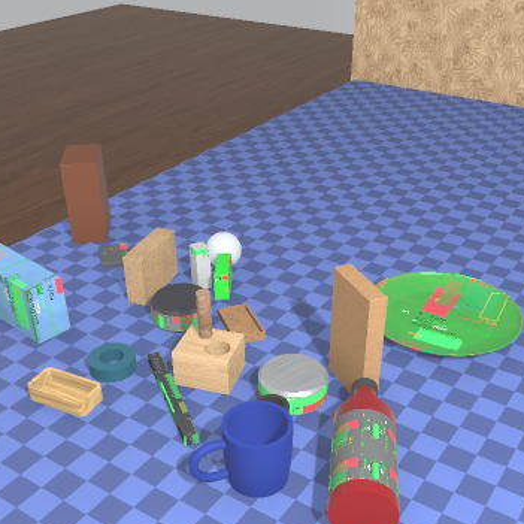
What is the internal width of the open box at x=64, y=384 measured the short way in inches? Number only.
1.4
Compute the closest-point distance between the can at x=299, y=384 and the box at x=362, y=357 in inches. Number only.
0.9
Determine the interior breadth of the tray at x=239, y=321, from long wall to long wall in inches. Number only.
1.5
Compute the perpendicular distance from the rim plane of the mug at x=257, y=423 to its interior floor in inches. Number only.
2.8
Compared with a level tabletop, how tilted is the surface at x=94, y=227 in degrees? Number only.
90
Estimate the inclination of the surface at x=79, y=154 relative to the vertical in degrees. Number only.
90
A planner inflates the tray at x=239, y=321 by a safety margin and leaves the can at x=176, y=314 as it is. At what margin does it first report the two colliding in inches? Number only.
0.3
